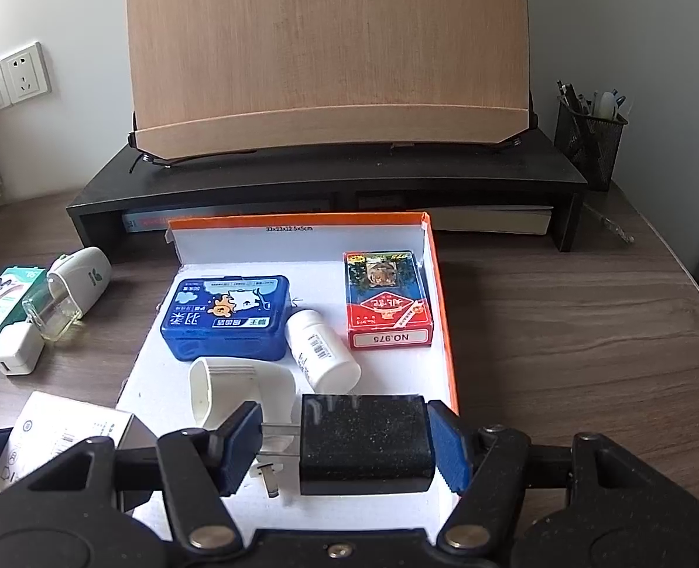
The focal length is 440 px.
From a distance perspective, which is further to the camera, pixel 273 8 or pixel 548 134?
pixel 548 134

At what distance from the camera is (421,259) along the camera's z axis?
14.14 inches

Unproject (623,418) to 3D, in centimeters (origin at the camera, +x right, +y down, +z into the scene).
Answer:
(18.8, 8.9, 24.7)

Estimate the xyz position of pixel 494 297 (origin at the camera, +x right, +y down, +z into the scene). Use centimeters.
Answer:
(11.9, 1.0, 34.5)

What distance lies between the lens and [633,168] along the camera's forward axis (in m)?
0.545

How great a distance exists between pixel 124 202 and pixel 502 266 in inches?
13.74

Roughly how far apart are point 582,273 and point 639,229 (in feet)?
0.458

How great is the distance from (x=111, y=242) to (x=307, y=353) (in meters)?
0.295

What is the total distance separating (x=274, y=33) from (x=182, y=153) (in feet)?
0.476

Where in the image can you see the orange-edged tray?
(446, 317)

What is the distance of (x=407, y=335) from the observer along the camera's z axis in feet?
0.979

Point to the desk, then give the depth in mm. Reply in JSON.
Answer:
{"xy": [601, 364], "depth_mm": 284}

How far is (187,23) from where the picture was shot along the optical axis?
34.6 centimetres

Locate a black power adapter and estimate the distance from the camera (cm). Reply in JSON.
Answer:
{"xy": [364, 443], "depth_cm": 12.3}

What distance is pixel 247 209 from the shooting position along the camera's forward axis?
37.7 centimetres

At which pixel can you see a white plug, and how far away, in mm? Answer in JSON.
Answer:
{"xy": [235, 385], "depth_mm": 220}

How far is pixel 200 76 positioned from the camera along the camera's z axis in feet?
1.216

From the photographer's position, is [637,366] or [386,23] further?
[386,23]

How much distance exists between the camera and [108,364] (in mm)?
307

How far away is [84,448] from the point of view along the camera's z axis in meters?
0.076

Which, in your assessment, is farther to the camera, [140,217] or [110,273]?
[140,217]
